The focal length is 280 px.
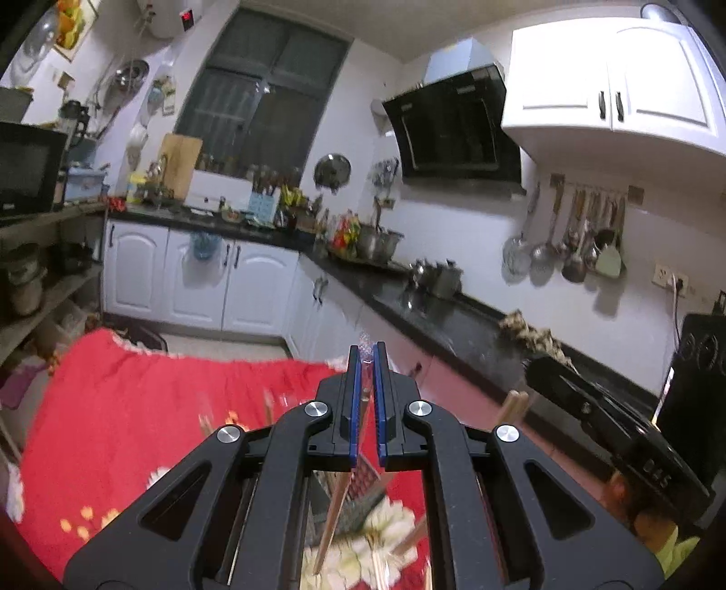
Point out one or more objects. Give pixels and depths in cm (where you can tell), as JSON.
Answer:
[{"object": "red floral cloth", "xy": [136, 409], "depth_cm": 32.0}, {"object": "dark mesh utensil basket", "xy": [363, 488]}, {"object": "plastic-wrapped wooden chopstick", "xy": [336, 513]}]

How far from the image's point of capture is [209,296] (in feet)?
4.929

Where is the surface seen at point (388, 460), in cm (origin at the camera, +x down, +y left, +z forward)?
(4.4, -0.7, 6.2)

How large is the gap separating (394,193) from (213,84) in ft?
5.856

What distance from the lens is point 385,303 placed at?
0.862 meters

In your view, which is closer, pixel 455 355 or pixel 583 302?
pixel 455 355

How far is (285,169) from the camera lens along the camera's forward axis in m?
2.037

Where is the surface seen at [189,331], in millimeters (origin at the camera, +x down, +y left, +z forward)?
(269, 1092, 1506)

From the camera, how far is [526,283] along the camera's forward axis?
100.8cm

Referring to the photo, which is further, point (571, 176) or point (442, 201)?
point (442, 201)

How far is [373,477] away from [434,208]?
1498 mm

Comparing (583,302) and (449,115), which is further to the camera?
(449,115)

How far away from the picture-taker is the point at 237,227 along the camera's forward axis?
156.1 cm

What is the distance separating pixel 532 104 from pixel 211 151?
2132 mm

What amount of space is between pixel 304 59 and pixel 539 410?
274.2cm

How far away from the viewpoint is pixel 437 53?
1.139 metres

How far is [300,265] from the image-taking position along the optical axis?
1.665m

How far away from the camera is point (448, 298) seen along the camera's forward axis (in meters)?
1.268
